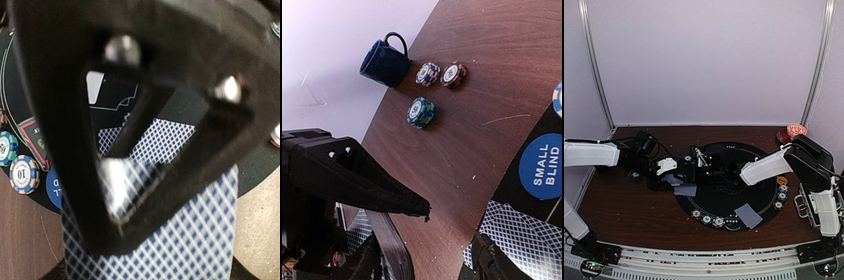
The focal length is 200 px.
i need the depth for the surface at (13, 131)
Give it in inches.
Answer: 7.9 inches
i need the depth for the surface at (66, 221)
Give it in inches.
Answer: 2.2 inches
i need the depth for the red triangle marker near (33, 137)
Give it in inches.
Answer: 7.3 inches
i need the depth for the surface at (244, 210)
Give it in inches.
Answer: 5.5 inches
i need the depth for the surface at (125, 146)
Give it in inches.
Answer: 4.2 inches
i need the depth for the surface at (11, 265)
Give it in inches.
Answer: 6.8 inches
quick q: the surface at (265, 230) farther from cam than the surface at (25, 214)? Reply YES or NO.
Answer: NO
